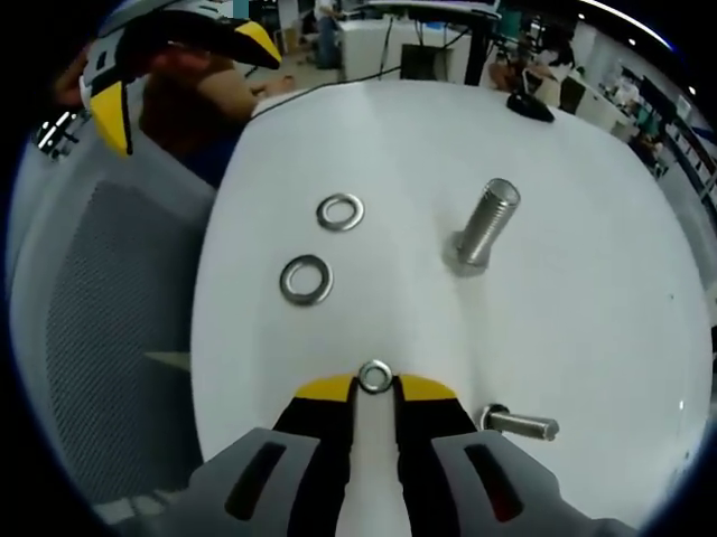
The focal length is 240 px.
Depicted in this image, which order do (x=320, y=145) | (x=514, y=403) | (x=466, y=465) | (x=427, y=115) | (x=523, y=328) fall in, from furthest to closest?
(x=427, y=115) > (x=320, y=145) > (x=523, y=328) > (x=514, y=403) > (x=466, y=465)

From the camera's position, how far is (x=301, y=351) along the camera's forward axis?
0.429 feet

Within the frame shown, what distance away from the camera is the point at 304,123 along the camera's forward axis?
246 mm

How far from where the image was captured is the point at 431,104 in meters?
0.264

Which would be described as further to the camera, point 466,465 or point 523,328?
point 523,328

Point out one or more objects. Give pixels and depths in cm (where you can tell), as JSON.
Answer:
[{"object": "small washer", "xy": [375, 377], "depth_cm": 12.2}, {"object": "large bolt", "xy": [484, 229], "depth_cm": 11.3}, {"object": "small bolt", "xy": [518, 423], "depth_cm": 7.3}, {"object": "tabletop", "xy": [583, 168]}]

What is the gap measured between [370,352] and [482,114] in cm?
34.5

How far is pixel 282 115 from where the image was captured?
0.864ft

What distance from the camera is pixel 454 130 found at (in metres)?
0.230

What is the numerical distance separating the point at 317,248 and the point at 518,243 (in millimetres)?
152

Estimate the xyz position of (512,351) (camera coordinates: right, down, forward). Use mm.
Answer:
(92, 49, 124)

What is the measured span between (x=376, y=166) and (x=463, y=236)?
0.110 meters

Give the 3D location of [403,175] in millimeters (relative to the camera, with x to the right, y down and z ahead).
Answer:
(33, -86, 192)

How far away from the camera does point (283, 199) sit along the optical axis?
0.185 meters

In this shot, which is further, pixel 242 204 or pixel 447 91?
pixel 447 91

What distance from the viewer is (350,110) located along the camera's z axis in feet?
0.840

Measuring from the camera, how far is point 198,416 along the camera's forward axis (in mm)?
110

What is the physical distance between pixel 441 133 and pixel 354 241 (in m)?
0.175
